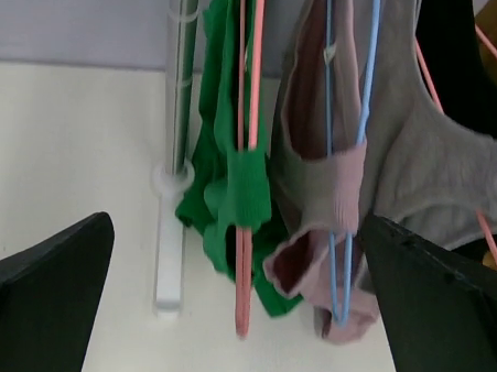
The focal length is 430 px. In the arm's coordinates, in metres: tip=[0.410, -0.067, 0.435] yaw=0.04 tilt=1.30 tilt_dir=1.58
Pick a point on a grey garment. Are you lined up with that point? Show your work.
Grey garment: pixel (434, 172)
Going straight down, the gripper lands at: (194, 325)
Error right in the image ≈ 0.174 m
Error up in the image ≈ 0.098 m
Image right, in the arm's axes = (cos(yaw), sin(yaw)) = (cos(0.04), sin(0.04)) = (0.999, 0.040)
Image up, in the arm's axes = (-sin(yaw), cos(yaw)) = (-0.040, 0.999)
Move = error right × image right + error up × image up = 0.174 × (0.999, 0.040) + 0.098 × (-0.040, 0.999) = (0.170, 0.105) m
Goal = tip + move = (0.410, -0.067) + (0.170, 0.105) = (0.580, 0.038) m
Distance to move = √(0.170² + 0.105²) = 0.200 m
Lined up (within 0.02 m)? 0.200 ≥ 0.02, so no
